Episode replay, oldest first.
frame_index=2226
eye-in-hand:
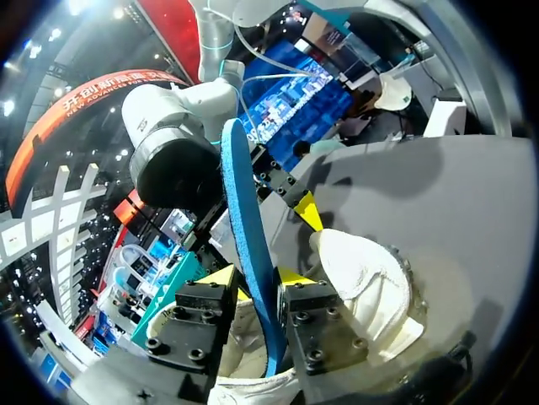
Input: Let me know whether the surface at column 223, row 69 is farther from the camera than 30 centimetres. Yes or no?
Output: yes
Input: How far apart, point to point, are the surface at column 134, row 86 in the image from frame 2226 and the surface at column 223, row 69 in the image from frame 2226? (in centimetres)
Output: 457.9 centimetres
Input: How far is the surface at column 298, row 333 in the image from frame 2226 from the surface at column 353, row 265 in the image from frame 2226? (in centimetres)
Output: 5.1 centimetres
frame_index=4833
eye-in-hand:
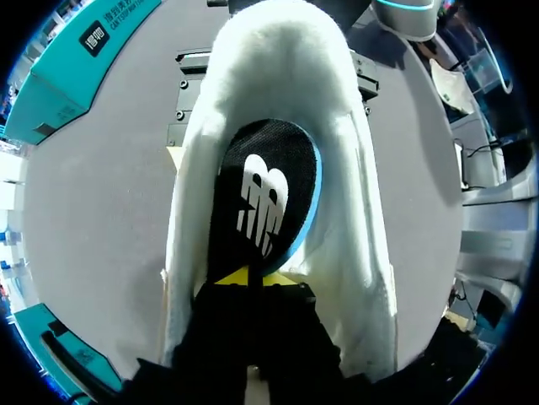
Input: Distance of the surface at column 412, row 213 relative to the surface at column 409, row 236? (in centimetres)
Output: 2.7 centimetres
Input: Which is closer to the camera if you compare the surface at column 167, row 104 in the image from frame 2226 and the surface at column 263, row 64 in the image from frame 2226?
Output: the surface at column 167, row 104 in the image from frame 2226
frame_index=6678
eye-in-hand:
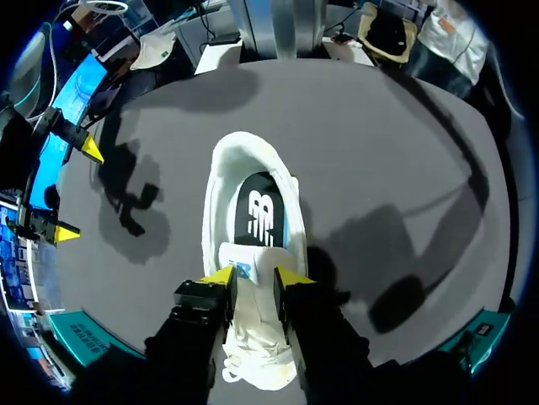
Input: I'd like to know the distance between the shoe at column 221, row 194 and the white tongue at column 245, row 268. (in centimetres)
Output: 6.6 centimetres
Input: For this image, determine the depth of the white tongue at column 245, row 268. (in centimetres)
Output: 12.5 centimetres
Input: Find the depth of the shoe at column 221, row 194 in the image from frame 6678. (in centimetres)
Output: 15.4 centimetres
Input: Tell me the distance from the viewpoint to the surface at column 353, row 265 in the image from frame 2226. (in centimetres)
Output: 8.5 centimetres
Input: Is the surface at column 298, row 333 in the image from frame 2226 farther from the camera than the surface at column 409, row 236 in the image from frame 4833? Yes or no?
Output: no
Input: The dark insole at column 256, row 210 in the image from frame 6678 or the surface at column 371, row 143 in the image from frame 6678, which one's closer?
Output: the dark insole at column 256, row 210 in the image from frame 6678
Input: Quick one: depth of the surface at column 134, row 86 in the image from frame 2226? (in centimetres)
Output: 285.2 centimetres
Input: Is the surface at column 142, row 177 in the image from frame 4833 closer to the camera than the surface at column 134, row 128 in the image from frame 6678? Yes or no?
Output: yes
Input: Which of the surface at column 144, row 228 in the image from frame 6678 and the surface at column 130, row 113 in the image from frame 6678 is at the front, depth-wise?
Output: the surface at column 144, row 228 in the image from frame 6678
